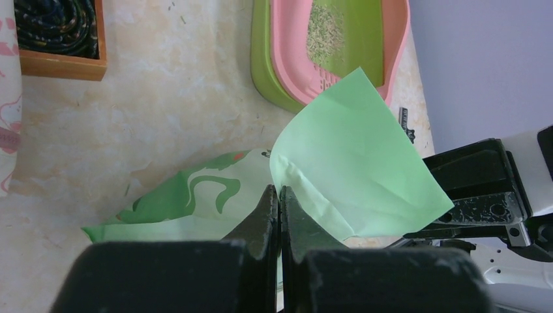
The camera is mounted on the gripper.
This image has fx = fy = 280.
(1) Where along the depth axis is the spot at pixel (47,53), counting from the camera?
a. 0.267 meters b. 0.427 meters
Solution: a
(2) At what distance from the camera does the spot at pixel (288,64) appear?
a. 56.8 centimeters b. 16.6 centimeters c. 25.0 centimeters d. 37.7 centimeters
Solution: d
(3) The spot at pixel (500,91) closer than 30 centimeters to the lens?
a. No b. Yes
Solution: a
